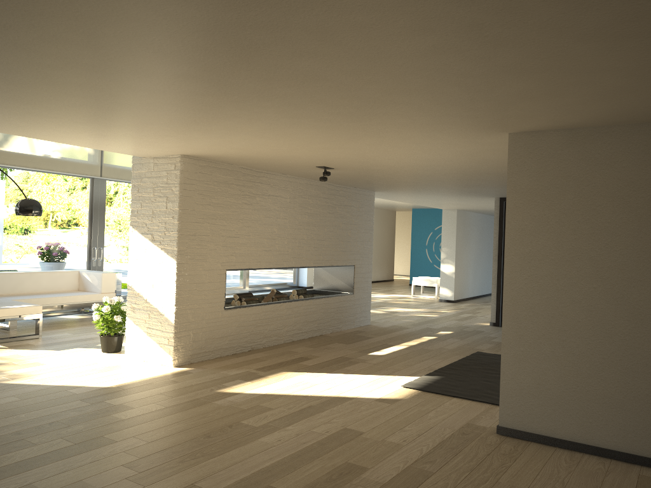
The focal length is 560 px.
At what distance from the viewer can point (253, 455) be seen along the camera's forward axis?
10.3ft

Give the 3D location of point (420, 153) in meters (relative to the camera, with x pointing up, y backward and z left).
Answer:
(0.68, -4.62, -0.78)

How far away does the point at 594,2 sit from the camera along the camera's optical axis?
168 centimetres

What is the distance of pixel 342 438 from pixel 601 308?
1.73 metres

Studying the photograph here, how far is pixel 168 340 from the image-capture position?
5.19 meters

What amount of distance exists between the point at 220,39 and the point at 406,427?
2.72 metres

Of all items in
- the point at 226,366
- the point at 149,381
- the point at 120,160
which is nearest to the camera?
the point at 149,381

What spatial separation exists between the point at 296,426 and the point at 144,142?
8.33 feet

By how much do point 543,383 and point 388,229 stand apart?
1387 centimetres

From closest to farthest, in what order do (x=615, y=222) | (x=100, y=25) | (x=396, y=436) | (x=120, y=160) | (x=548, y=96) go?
(x=100, y=25) → (x=548, y=96) → (x=615, y=222) → (x=396, y=436) → (x=120, y=160)

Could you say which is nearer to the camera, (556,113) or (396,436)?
(556,113)

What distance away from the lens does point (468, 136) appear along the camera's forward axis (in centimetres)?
384

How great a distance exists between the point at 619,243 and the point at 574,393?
93 centimetres

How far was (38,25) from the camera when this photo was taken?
6.68ft

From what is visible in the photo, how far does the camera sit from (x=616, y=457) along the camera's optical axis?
326 centimetres

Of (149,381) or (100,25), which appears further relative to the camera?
(149,381)

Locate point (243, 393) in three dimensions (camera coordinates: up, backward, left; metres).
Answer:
(-1.22, -4.38, 0.64)

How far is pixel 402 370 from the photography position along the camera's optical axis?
17.7ft

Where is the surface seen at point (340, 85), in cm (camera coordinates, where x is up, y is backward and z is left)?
(72, -268, -7)

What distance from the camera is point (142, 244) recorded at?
5.43m

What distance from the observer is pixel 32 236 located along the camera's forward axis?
8178mm

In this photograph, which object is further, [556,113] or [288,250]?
[288,250]

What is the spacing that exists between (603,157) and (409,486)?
2175 millimetres
